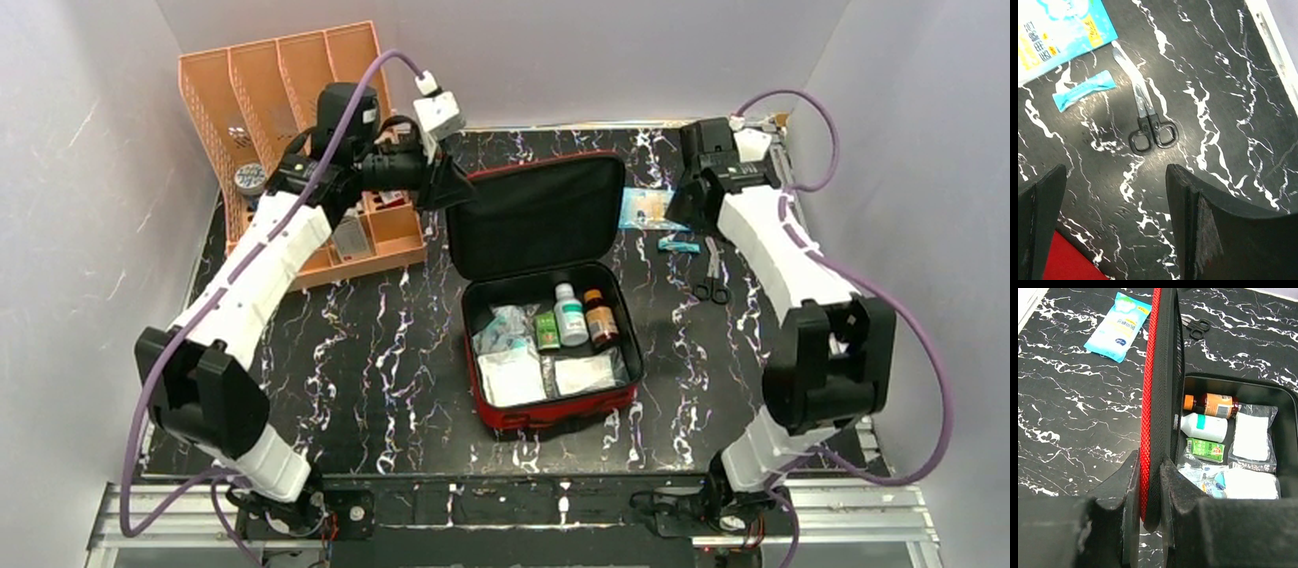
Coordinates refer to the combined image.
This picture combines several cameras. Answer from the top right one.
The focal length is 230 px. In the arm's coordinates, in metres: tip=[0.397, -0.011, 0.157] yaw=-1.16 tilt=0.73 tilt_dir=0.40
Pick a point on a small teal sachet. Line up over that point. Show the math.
Small teal sachet: pixel (1084, 90)
Where the gripper would land: (1117, 138)
Error right in the picture ≈ -0.039 m
Error up in the picture ≈ 0.057 m
Picture right, in the arm's axes = (cos(yaw), sin(yaw)) = (cos(-1.16), sin(-1.16)) = (0.399, -0.917)
Picture up, in the arm's axes = (-sin(yaw), cos(yaw)) = (0.917, 0.399)
Move = error right × picture right + error up × picture up = -0.039 × (0.399, -0.917) + 0.057 × (0.917, 0.399) = (0.037, 0.059) m
New position = tip + move = (0.397, -0.011) + (0.037, 0.059) = (0.434, 0.048) m
Distance to move = √(0.037² + 0.059²) = 0.070 m
Lined up before the move (within 0.02 m)? 0.070 ≥ 0.02, so no
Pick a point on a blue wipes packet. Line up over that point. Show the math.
Blue wipes packet: pixel (1028, 44)
Where the gripper would land: (1117, 138)
Error right in the picture ≈ -0.098 m
Error up in the picture ≈ 0.107 m
Picture right, in the arm's axes = (cos(yaw), sin(yaw)) = (cos(-1.16), sin(-1.16)) = (0.399, -0.917)
Picture up, in the arm's axes = (-sin(yaw), cos(yaw)) = (0.917, 0.399)
Move = error right × picture right + error up × picture up = -0.098 × (0.399, -0.917) + 0.107 × (0.917, 0.399) = (0.059, 0.133) m
New position = tip + move = (0.397, -0.011) + (0.059, 0.133) = (0.456, 0.122) m
Distance to move = √(0.059² + 0.133²) = 0.145 m
Lined up before the move (within 0.02 m)? 0.145 ≥ 0.02, so no
